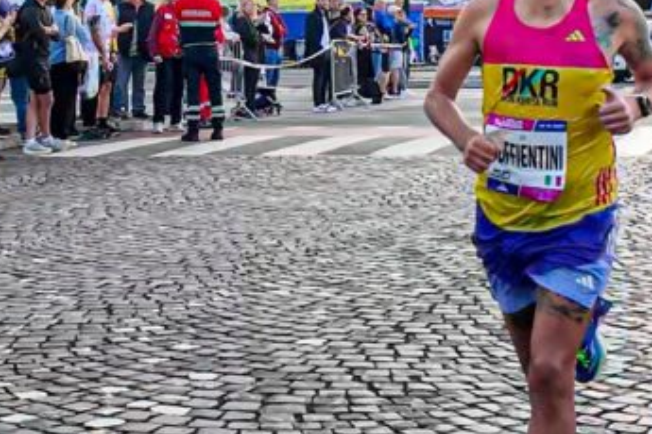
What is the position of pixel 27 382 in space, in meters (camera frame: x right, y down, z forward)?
(-1.16, 0.64, 6.89)

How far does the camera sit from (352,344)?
300 inches

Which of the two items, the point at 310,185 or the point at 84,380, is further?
the point at 310,185

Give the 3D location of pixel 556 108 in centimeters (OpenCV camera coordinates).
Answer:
(59, -28, 449)

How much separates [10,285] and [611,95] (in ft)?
18.2

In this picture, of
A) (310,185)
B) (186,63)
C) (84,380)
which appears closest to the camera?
(84,380)

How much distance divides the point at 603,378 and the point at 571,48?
8.71 ft

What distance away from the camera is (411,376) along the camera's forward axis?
22.7ft

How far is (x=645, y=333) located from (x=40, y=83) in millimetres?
11540

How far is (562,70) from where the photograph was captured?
14.7 ft

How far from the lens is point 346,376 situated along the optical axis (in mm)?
6918

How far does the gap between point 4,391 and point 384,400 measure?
4.76 ft

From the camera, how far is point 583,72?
176 inches

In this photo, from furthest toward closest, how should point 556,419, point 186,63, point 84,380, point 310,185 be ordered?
point 186,63
point 310,185
point 84,380
point 556,419

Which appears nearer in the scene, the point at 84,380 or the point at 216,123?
the point at 84,380

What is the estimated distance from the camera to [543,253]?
4445 millimetres

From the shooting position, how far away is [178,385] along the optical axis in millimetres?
6782

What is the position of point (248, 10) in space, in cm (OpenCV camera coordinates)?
(-112, -299, 2552)

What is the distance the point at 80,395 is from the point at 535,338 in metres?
2.72

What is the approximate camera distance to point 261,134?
21.5 meters

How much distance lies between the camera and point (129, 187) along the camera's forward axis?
14873 mm

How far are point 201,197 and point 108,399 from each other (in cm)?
753

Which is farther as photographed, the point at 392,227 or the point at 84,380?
the point at 392,227
